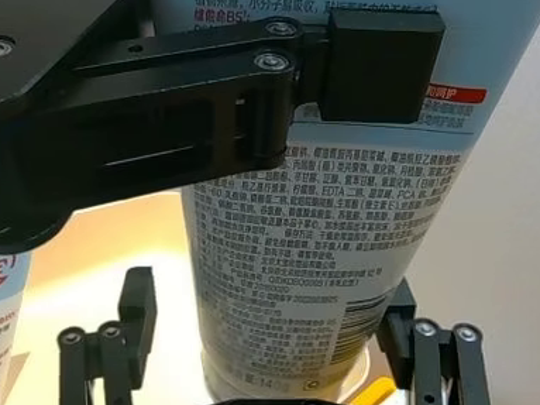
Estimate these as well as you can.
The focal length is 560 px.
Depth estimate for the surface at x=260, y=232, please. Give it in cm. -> 11.7 cm
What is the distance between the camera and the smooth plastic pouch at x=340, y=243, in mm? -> 119 mm
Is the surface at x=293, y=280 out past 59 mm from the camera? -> yep
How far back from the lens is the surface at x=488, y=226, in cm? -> 37.6 cm
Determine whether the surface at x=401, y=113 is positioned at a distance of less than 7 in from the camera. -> yep
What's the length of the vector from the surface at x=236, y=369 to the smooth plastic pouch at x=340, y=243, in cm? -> 5.4 cm
